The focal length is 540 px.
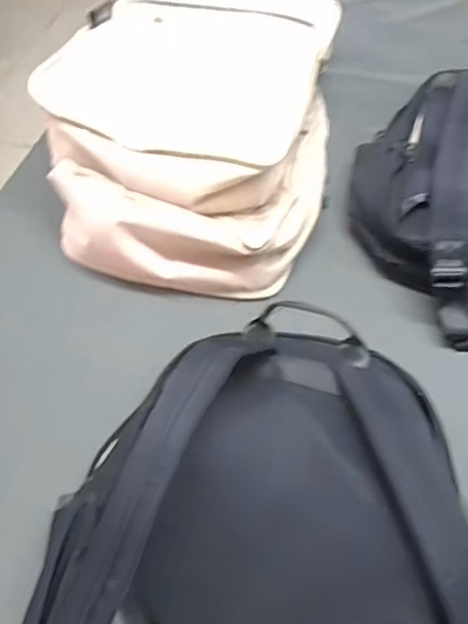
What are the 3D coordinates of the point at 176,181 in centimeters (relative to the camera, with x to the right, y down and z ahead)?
(-6.0, -13.5, 55.2)

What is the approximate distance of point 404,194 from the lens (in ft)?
2.005

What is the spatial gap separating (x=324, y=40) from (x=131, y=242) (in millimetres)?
376

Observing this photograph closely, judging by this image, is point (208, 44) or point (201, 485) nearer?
point (201, 485)

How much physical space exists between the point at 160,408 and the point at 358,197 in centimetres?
35.2

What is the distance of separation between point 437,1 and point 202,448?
34.70 inches

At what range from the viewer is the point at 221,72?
64.0 cm

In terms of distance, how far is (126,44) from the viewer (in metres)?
0.643

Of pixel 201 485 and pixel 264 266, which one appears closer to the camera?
pixel 201 485

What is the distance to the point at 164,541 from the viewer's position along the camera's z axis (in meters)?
0.418

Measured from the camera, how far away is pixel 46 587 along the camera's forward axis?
1.356ft

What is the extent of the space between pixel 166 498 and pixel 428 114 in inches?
22.94

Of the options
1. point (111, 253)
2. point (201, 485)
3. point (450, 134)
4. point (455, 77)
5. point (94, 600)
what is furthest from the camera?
point (455, 77)

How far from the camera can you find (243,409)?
0.454 m

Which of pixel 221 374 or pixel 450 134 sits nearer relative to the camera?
pixel 221 374

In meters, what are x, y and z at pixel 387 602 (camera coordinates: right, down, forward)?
(0.110, 0.207, 0.383)

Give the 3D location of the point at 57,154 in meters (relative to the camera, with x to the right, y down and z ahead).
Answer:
(-0.209, -0.187, 0.635)

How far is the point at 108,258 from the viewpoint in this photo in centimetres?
60.5

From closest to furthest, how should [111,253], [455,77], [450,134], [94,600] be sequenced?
[94,600] → [111,253] → [450,134] → [455,77]

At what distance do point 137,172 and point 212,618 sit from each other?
0.412 metres

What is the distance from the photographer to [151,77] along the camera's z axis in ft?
2.021

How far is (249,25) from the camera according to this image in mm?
694

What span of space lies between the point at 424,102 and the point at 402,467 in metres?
0.524
